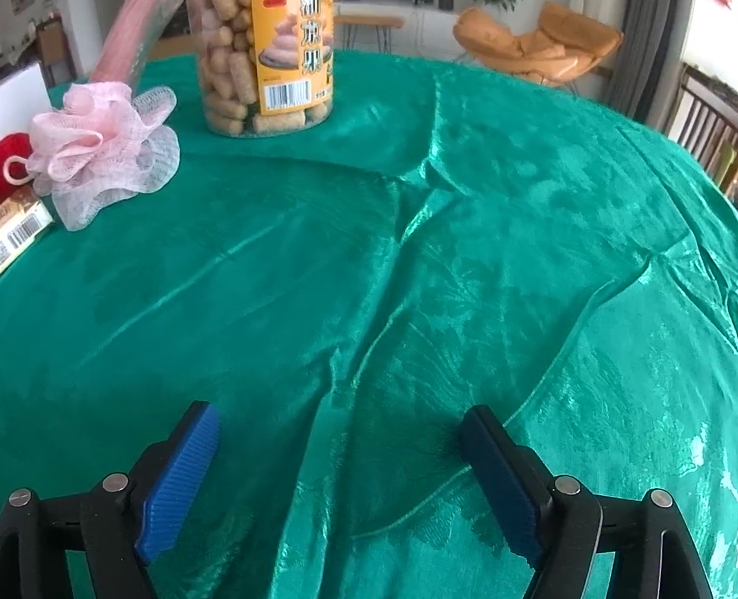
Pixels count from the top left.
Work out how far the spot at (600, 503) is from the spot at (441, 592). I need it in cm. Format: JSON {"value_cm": 5.1}
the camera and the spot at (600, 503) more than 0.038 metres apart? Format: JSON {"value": true}
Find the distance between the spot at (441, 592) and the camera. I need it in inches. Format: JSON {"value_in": 3.1}
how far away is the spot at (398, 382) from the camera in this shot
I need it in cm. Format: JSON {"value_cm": 12.3}
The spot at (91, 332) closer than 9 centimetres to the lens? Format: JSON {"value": false}
